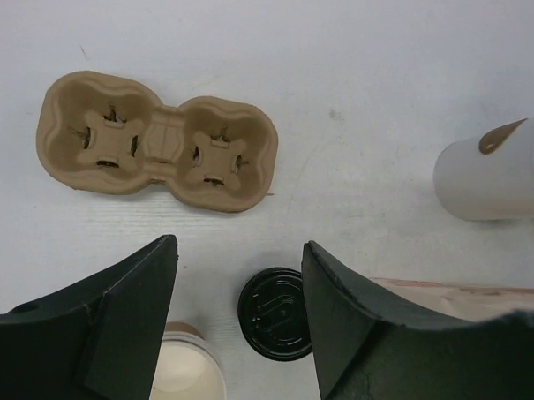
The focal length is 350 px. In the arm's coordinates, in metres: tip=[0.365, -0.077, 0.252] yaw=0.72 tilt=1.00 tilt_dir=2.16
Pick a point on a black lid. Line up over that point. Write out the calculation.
Black lid: at (272, 312)
Where the gripper would land: (207, 244)
Offset right in the image: about 0.065 m
Offset up in the image: about -0.069 m
Image right, in the arm's axes = (cos(yaw), sin(yaw)) = (cos(0.72), sin(0.72)) = (0.752, 0.659)
Image up, in the arm's axes = (-sin(yaw), cos(yaw)) = (-0.659, 0.752)
Move = offset right * image right + offset up * image up = 0.065 * (0.752, 0.659) + (-0.069) * (-0.659, 0.752) = (0.094, -0.009) m
Goal = tip + move = (0.365, -0.077) + (0.094, -0.009) = (0.459, -0.086) m
Length of the move = sqrt(0.094^2 + (-0.009)^2) = 0.094 m
Lined up before the move (within 0.02 m)? 0.094 >= 0.02, so no
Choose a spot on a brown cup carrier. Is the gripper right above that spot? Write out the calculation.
Brown cup carrier: at (109, 138)
Where the gripper would land: (207, 244)
Offset right in the image: about -0.103 m
Offset up in the image: about 0.105 m
Image right, in the arm's axes = (cos(yaw), sin(yaw)) = (cos(0.72), sin(0.72)) = (0.752, 0.659)
Image up, in the arm's axes = (-sin(yaw), cos(yaw)) = (-0.659, 0.752)
Move = offset right * image right + offset up * image up = -0.103 * (0.752, 0.659) + 0.105 * (-0.659, 0.752) = (-0.147, 0.011) m
Goal = tip + move = (0.365, -0.077) + (-0.147, 0.011) = (0.218, -0.066) m
Length of the move = sqrt((-0.147)^2 + 0.011^2) = 0.147 m
Lined up (within 0.02 m)? 0.147 >= 0.02, so no
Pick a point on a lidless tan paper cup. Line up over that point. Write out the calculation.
Lidless tan paper cup: at (484, 173)
Where the gripper would land: (207, 244)
Offset right in the image: about 0.287 m
Offset up in the image: about 0.075 m
Image right, in the arm's axes = (cos(yaw), sin(yaw)) = (cos(0.72), sin(0.72)) = (0.752, 0.659)
Image up, in the arm's axes = (-sin(yaw), cos(yaw)) = (-0.659, 0.752)
Move = offset right * image right + offset up * image up = 0.287 * (0.752, 0.659) + 0.075 * (-0.659, 0.752) = (0.166, 0.246) m
Goal = tip + move = (0.365, -0.077) + (0.166, 0.246) = (0.531, 0.169) m
Length of the move = sqrt(0.166^2 + 0.246^2) = 0.297 m
Lined up before the move (within 0.02 m)? 0.297 >= 0.02, so no
